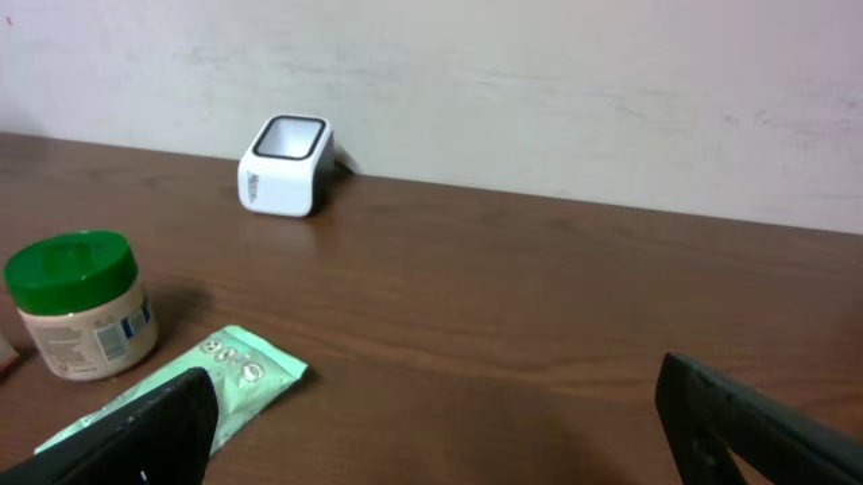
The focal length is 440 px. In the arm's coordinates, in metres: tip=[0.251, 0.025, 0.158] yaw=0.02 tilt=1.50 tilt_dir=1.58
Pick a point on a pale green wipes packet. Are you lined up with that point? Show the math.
Pale green wipes packet: at (252, 371)
Where the gripper would land, going straight down: below the image
Error right in the image ≈ -0.107 m
Error up in the image ≈ 0.144 m
Image right, in the arm's axes = (cos(yaw), sin(yaw)) = (cos(0.02), sin(0.02)) = (1.000, 0.020)
Image up, in the arm's axes = (-sin(yaw), cos(yaw)) = (-0.020, 1.000)
Move = error right · image right + error up · image up = -0.107 · (1.000, 0.020) + 0.144 · (-0.020, 1.000) = (-0.110, 0.142) m
New position = tip + move = (0.251, 0.025) + (-0.110, 0.142) = (0.141, 0.167) m
Length of the move = √((-0.110)² + 0.142²) = 0.180 m
Lined up (within 0.02 m)? 0.180 ≥ 0.02, so no
